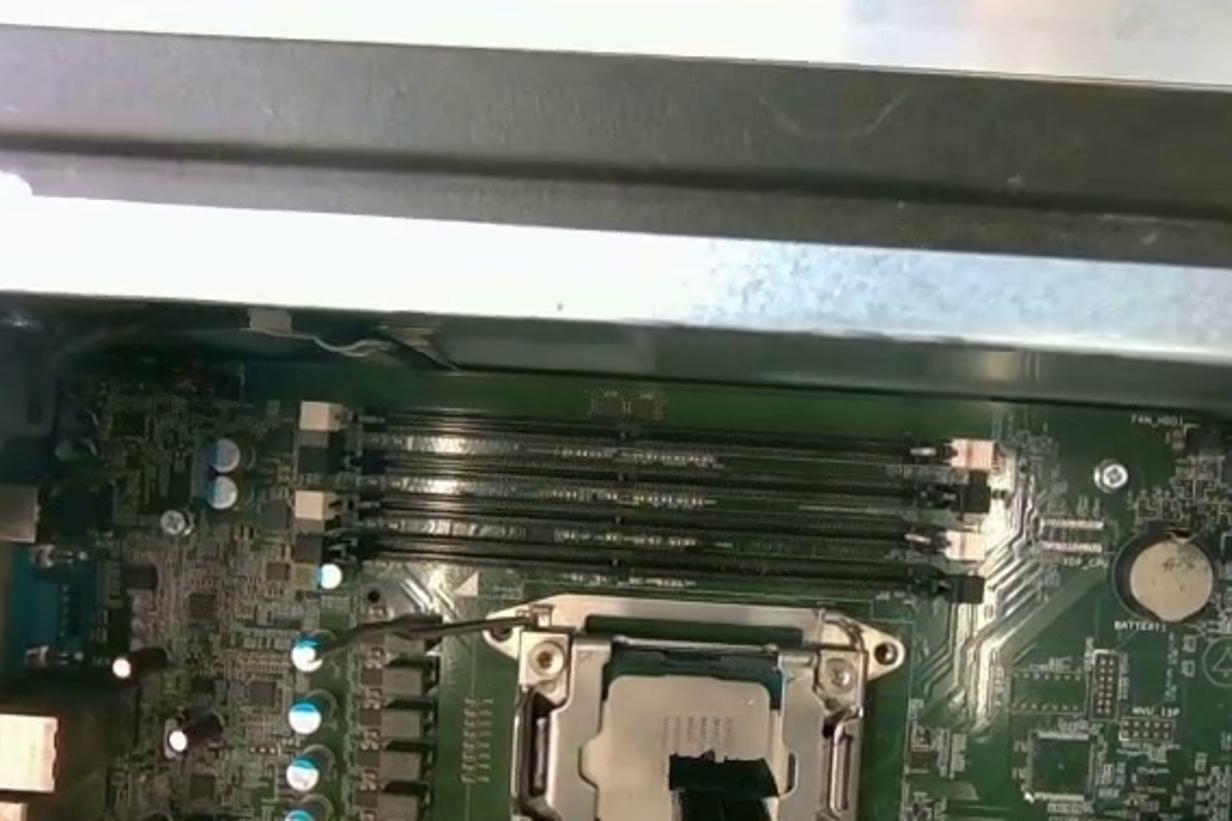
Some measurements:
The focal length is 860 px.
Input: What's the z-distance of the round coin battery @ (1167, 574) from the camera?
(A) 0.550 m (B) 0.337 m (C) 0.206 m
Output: (C) 0.206 m
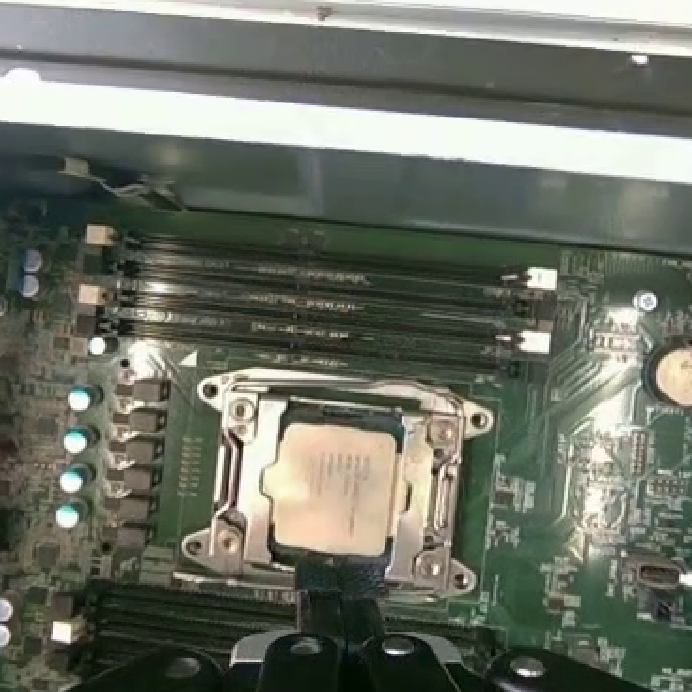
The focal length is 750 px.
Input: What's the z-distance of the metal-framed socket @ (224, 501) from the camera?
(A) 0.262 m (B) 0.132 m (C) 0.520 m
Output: (A) 0.262 m
